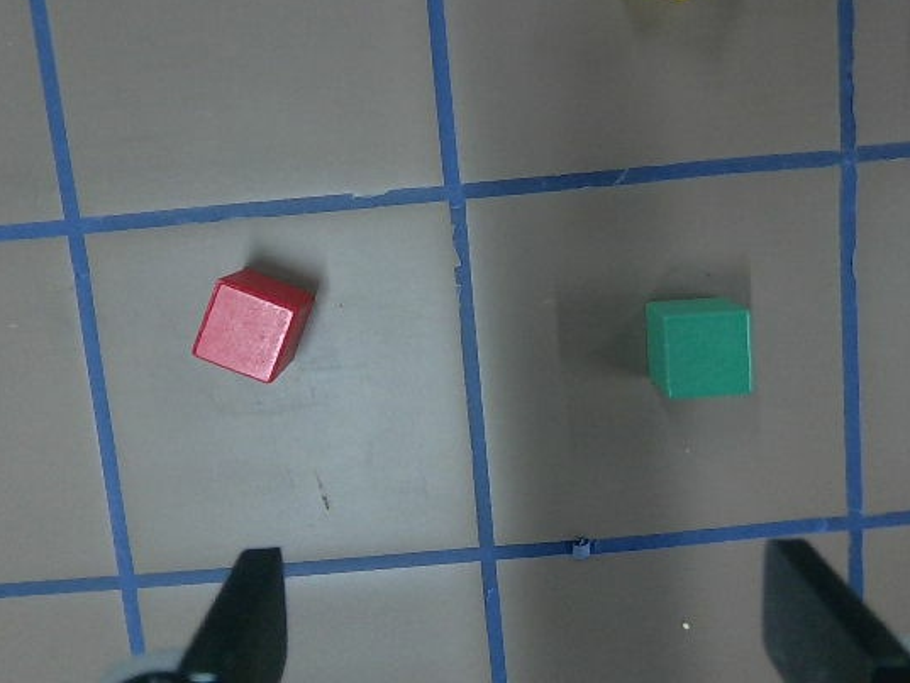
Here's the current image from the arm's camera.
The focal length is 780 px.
> If you stood where the camera is, facing the same way, which way, right or left, would you turn your head to look straight at the green block at (699,336)?
Right
> If this image were shown on a transparent display and viewed from its front, is the red block at (255,317) to the left or right of the green block at (699,336)?
Left
